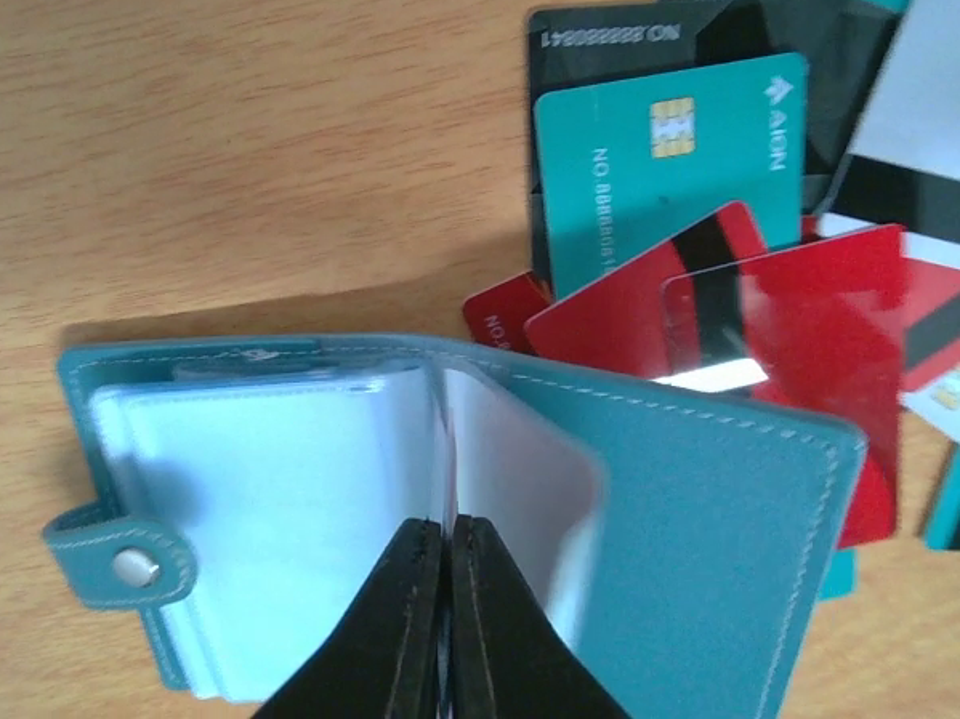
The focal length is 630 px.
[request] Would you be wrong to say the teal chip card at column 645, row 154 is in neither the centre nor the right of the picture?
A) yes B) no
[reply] A) yes
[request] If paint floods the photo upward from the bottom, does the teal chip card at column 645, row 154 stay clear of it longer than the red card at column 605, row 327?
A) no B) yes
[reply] B) yes
